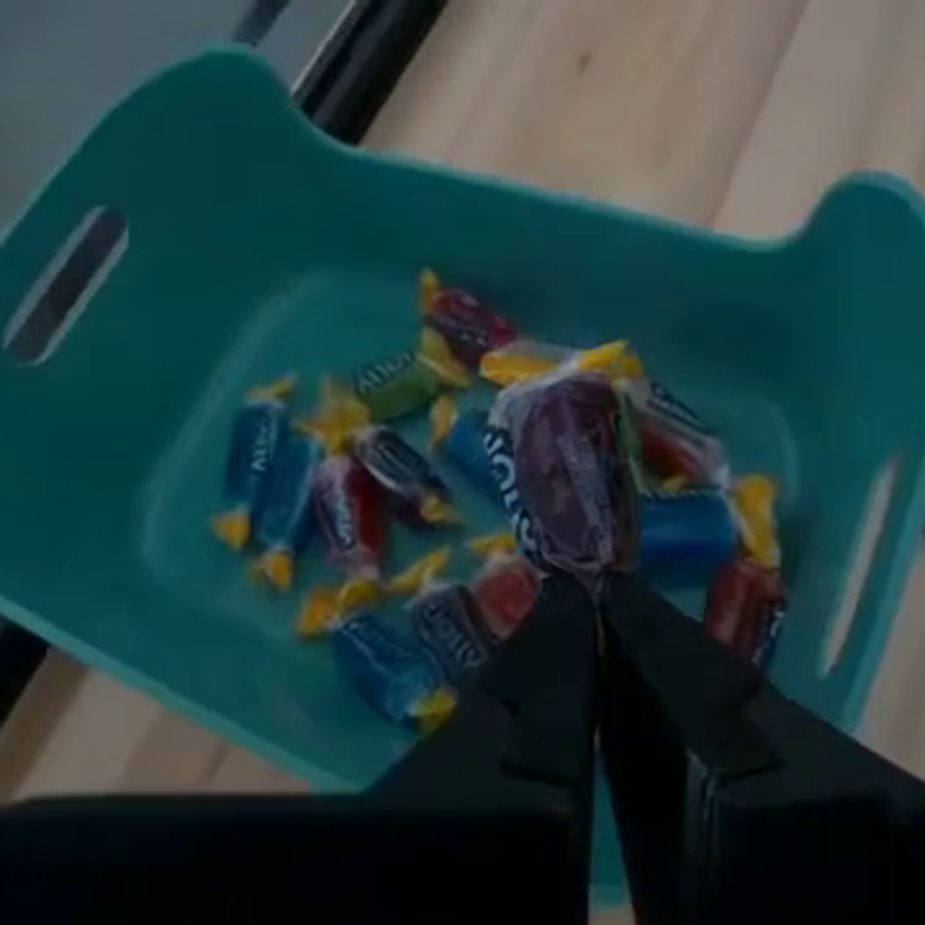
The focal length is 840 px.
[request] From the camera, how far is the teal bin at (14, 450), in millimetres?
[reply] 201
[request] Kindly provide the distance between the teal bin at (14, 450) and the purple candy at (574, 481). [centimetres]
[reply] 16.0
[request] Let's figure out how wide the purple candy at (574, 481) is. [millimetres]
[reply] 17
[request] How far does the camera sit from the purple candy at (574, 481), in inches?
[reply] 4.1
